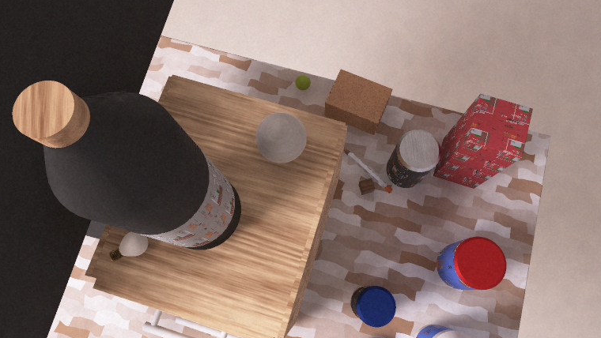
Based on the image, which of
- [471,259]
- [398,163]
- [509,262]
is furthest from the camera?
[509,262]

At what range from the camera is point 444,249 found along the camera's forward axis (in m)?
0.737

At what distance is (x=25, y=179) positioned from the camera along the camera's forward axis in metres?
0.507

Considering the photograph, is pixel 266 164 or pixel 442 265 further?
pixel 442 265

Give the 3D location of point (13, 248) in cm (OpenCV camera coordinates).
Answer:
(-31.4, 8.7, 51.4)

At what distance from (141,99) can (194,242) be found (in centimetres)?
18.5

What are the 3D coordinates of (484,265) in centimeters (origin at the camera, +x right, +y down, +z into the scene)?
(25.9, 13.6, 64.5)

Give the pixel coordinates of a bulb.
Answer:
(130, 246)

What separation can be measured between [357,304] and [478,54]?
151.2cm

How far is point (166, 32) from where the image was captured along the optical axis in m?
1.912

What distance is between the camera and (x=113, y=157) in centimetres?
26.0

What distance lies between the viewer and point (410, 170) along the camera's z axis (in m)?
0.680

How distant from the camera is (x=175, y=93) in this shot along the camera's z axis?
1.854 ft

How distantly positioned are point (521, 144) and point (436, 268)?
256 mm

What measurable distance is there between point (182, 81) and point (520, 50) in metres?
1.666

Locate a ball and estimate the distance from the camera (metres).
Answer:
[303,82], 0.817 metres

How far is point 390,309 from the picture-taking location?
24.17 inches

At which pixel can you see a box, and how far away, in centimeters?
[357,101], 76.8 centimeters

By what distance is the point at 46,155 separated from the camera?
0.261 m

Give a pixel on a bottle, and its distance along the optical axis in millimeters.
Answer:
[128,165], 269 millimeters
